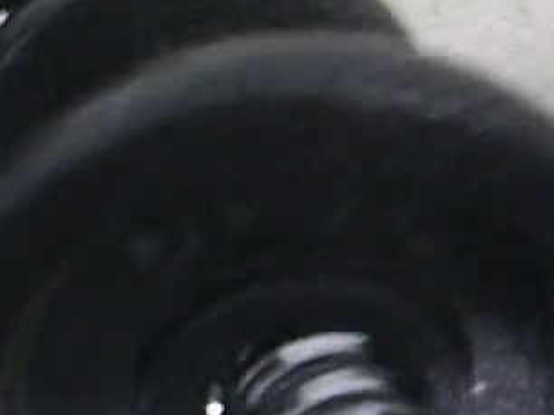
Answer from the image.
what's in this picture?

it's a blurry close-up of a round black object with a shiny ridged metal part at its center, a bit like a dumbbell with a weight plate.

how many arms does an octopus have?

an octopus has eight arms.

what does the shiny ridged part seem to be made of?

it looks like metal.

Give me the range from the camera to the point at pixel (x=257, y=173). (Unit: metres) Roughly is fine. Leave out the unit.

0.09

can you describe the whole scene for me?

a big dark disc fills most of the view, with shiny silvery ridges at the bottom near its middle. another dark rounded shape sits behind it at the upper left, and a pale surface shows in the top right corner. the whole shot is pretty blurry.

